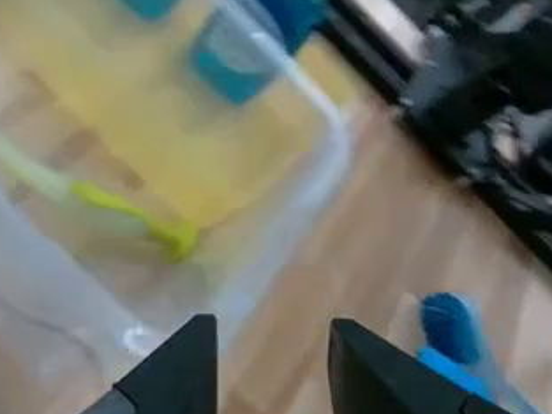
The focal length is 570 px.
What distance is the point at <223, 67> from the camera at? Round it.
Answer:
That's 49 cm.
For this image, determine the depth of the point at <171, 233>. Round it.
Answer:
The camera is 37 cm from the point at <171, 233>.
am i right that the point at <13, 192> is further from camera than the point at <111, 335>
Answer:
yep
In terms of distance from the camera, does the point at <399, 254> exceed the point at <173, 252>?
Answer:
yep
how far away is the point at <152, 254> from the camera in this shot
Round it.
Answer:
I'd say 38 cm.
